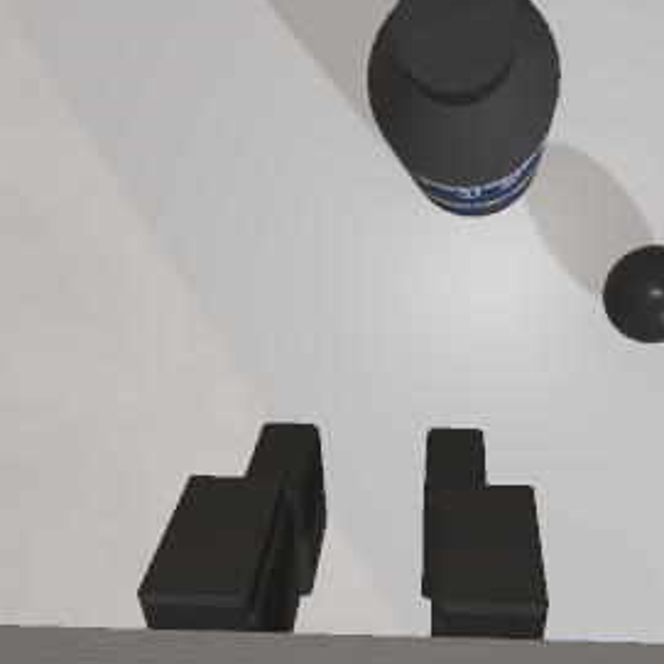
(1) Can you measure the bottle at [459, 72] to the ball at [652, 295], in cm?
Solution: 13.4 cm
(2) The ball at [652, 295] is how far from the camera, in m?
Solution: 0.271 m
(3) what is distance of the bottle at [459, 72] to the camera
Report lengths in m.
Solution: 0.186 m
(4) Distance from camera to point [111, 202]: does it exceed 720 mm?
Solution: no
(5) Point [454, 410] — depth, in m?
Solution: 0.329 m
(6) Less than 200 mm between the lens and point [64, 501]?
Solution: no
